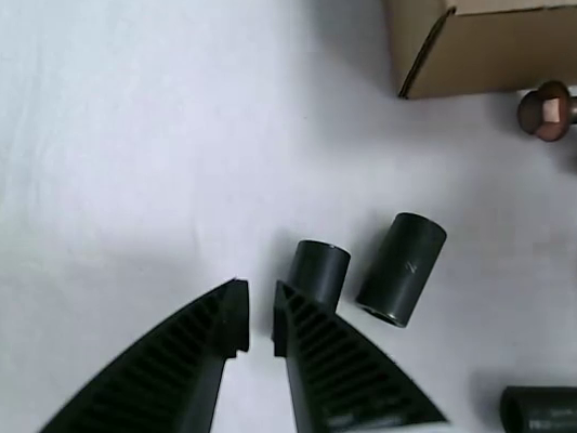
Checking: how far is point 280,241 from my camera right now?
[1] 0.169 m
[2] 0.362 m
1
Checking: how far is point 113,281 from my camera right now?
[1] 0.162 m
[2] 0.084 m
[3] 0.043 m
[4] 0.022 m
1
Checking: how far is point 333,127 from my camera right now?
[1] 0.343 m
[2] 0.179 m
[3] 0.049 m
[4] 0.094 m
2
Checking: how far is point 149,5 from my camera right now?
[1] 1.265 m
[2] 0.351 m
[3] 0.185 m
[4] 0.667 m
3
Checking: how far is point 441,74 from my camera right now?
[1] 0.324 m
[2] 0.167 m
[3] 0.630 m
2
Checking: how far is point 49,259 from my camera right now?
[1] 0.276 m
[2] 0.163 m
2
